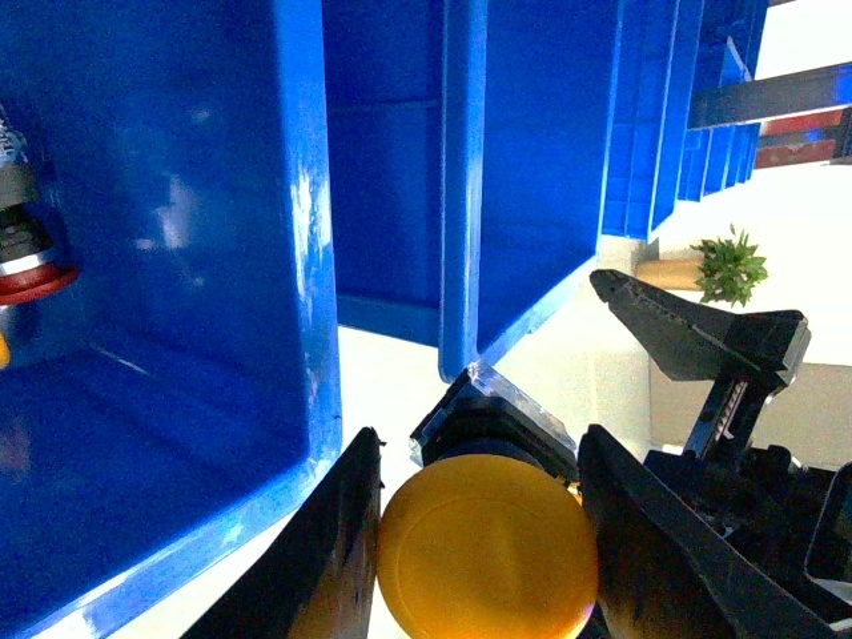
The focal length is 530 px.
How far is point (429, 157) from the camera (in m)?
0.264
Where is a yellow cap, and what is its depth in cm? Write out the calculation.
Location: (489, 553)
Endpoints: (378, 547), (595, 547)
Apparent size = 595 - 378 = 217 px
Actual size ≈ 3.5 cm
Distance from the camera = focal length × actual size / apparent size = 530 × 3.5 / 217 = 8.5 cm
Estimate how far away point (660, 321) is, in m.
0.231
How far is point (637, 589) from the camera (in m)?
0.076
